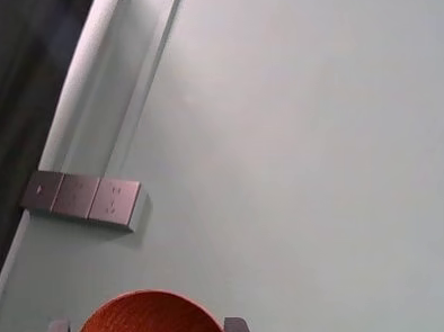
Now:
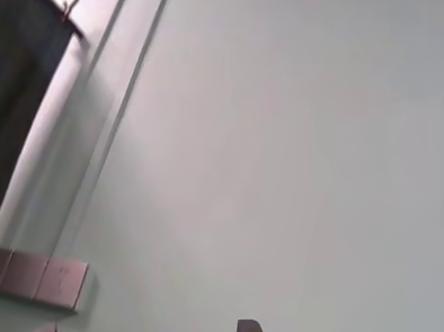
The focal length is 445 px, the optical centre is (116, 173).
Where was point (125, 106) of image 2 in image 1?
[171, 24]
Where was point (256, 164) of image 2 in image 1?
[314, 75]
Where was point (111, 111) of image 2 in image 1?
[156, 31]
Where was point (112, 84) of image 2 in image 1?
[156, 4]
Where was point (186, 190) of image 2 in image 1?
[239, 106]
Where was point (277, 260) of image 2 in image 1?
[338, 171]
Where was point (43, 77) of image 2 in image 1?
[84, 0]
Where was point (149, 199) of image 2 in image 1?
[199, 117]
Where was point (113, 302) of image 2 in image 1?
[166, 219]
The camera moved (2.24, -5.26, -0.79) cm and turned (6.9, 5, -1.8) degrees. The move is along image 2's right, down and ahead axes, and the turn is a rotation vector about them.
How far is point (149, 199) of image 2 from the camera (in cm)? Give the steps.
In image 1: (199, 117)
Lens distortion: small
With the camera's turn undone = (199, 117) rotated by (-6.9, -5, 1.8) degrees = (160, 173)
Parallax in y = 173 - 199 = -26 px
Pixels from centre = 173 - 173 = 0 px
Depth = (focal length × move down - pixels from centre × move ahead) / parallax = (445 × (-5.26) - 0 × (-0.79)) / (-26) = (-2340.7 - 0) / (-26) = -2340.7 / (-26) = 90.0 cm
